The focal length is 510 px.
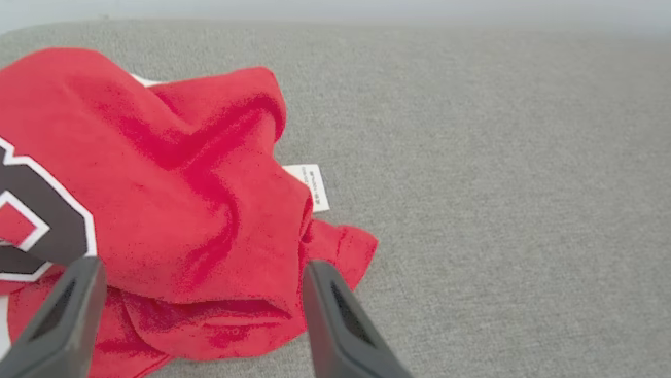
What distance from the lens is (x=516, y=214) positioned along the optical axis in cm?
28.7

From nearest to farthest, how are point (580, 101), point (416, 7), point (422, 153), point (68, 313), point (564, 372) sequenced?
point (68, 313) → point (564, 372) → point (422, 153) → point (580, 101) → point (416, 7)

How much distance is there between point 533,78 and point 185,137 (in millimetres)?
290

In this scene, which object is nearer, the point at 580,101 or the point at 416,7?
the point at 580,101

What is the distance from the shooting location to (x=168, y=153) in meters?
0.158

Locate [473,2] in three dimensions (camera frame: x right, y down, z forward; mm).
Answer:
(133, -188, 576)

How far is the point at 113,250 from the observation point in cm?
13.0

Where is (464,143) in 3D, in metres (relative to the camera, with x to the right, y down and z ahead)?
(0.070, -0.025, 0.319)

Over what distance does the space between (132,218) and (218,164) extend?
0.040m

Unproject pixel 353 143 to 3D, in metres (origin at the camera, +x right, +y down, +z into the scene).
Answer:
(0.008, -0.026, 0.299)

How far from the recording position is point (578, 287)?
0.265 metres

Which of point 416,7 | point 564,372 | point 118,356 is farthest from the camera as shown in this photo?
point 416,7

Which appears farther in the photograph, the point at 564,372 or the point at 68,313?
the point at 564,372

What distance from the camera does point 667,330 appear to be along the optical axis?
10.28 inches

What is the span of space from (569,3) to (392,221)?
1.473ft

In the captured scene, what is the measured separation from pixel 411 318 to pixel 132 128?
0.147m

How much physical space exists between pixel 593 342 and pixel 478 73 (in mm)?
196

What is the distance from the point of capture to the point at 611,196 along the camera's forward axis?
31.4 cm

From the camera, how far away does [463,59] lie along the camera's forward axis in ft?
1.277

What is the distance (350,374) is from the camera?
0.080m

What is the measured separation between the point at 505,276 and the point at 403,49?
0.191 metres

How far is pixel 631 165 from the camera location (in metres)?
0.337

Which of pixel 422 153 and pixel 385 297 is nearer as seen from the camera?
pixel 385 297
